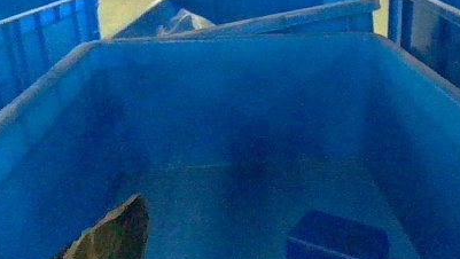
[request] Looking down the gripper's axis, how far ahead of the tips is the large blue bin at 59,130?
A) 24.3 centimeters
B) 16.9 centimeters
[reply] A
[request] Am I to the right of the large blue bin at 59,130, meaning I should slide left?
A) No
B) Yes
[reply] B
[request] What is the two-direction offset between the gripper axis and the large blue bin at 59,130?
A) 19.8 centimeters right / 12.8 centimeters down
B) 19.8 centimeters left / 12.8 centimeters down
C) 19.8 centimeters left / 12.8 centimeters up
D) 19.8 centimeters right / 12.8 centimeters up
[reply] B
